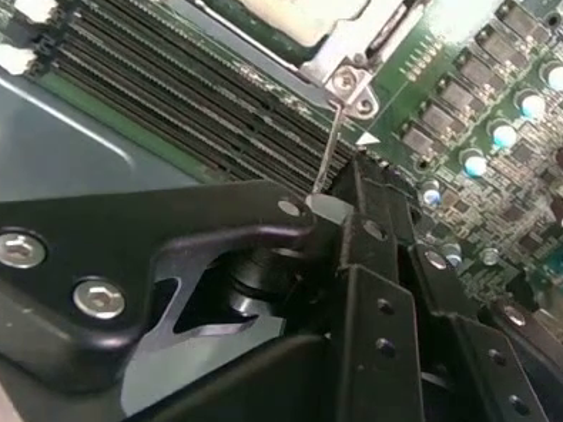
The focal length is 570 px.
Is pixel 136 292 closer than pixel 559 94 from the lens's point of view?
Yes

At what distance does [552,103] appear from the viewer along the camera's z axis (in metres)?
0.19

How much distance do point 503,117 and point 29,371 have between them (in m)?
0.18

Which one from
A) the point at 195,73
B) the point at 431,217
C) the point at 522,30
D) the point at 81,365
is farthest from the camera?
the point at 431,217

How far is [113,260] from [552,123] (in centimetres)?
17.3

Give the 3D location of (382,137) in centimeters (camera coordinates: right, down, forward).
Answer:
(3.8, -2.7, 20.8)

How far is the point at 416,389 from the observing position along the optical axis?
7.5 centimetres

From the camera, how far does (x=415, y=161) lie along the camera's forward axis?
0.694 feet

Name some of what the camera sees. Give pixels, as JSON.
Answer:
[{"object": "thin wire locking lever", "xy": [329, 144]}]

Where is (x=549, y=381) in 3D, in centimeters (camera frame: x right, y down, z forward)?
(4.9, 3.1, 9.8)

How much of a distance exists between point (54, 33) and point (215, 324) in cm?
13.2

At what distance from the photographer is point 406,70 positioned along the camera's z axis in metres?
0.19

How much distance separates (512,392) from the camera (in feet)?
0.27

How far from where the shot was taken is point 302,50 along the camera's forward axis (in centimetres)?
18.9

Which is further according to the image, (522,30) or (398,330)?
(522,30)

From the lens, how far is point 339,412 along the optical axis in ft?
0.22

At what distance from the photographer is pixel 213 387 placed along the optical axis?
71 millimetres

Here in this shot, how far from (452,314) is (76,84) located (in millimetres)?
162
